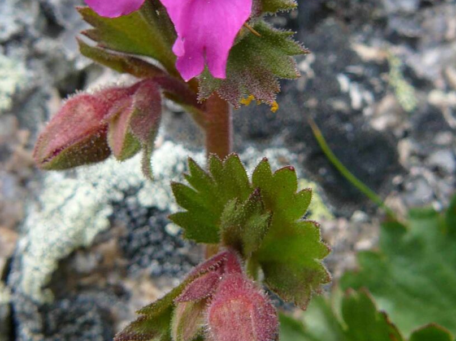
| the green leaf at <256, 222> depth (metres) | 0.10 |
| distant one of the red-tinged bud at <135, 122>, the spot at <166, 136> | spot at <166, 136> |
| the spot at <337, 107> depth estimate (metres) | 0.14 |
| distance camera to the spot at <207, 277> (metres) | 0.10 |
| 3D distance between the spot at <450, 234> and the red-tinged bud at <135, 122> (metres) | 0.06 |
